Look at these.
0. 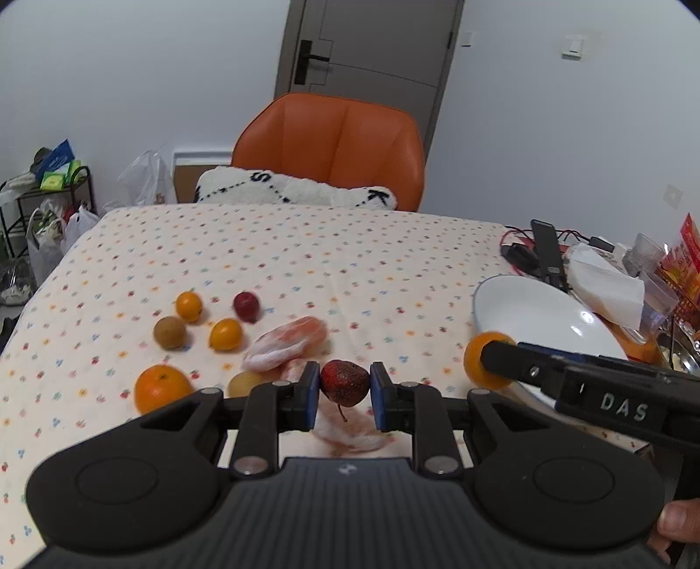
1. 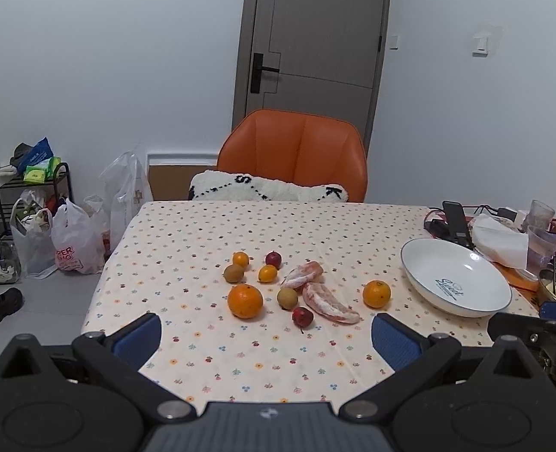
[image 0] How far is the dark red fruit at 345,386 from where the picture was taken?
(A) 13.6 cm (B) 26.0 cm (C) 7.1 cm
(A) 13.6 cm
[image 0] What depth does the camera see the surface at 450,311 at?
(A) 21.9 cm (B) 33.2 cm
(B) 33.2 cm
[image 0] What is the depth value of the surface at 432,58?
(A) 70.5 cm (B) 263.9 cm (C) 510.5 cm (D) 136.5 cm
(D) 136.5 cm
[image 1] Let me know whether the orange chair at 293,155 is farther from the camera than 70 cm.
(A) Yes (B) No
(A) Yes
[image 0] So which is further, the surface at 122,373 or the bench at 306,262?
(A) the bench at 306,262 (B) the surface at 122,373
(A) the bench at 306,262
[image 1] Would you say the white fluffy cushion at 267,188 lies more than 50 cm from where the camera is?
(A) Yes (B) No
(A) Yes
